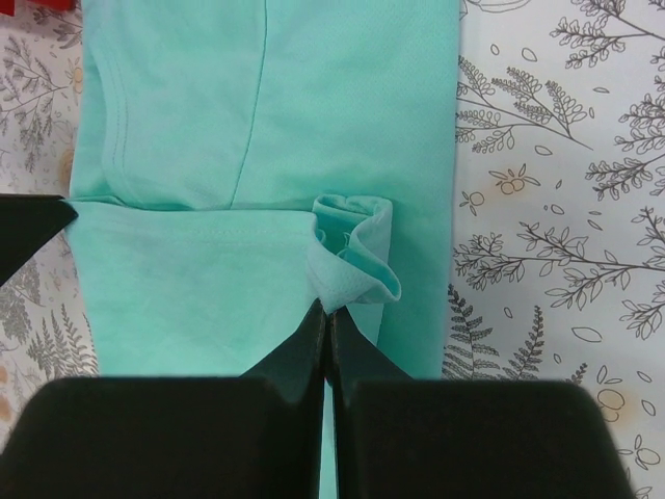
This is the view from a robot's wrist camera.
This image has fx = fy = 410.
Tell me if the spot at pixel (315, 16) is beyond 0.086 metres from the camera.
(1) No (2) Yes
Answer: 2
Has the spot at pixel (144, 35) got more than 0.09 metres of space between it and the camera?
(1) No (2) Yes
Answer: 2
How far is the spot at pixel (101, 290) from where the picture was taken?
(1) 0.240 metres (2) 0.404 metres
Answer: 1
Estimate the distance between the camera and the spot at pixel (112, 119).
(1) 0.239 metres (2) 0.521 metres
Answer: 1
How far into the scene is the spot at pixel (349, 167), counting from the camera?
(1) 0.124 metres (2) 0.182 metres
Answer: 2
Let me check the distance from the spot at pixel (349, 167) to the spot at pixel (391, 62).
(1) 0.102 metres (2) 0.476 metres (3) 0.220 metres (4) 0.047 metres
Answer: 4
